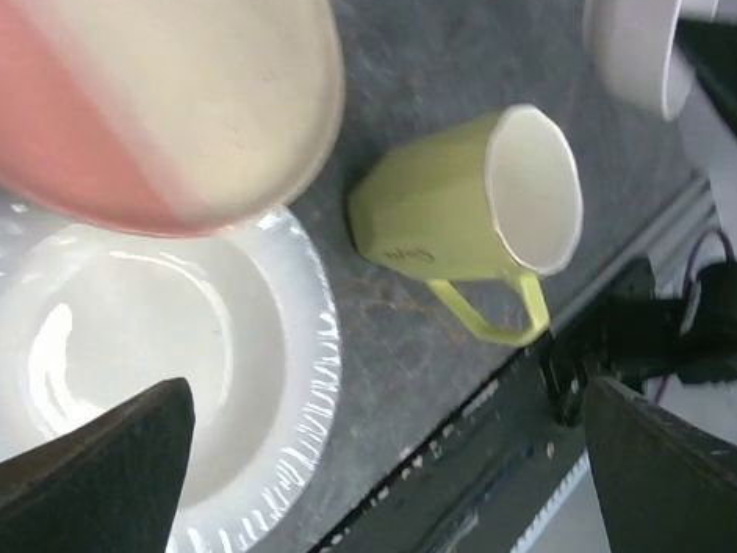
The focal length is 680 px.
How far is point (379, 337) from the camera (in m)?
0.41
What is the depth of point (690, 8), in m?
0.39
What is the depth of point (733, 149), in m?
0.75
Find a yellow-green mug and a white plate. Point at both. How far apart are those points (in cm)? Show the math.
Yellow-green mug: pixel (473, 204), depth ~ 31.0 cm
White plate: pixel (113, 353), depth ~ 28.5 cm
Gap in the image plane ~ 16.9 cm
Depth gap = 31.0 - 28.5 = 2.5 cm
Distance = sqrt(gap in the image plane**2 + depth gap**2) = sqrt(16.9**2 + 2.5**2) = 17.1 cm
